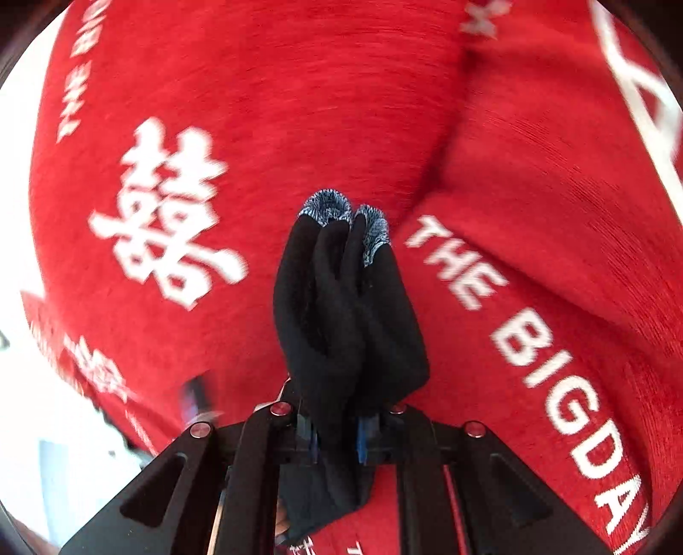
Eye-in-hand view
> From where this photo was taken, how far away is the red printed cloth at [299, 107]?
0.174 m
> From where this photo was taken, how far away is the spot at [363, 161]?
0.195 m
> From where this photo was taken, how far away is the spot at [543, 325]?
0.126 m
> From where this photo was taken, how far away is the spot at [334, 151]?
0.191 m
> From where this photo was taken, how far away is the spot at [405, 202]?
0.227 m
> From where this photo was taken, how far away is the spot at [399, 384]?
0.077 m
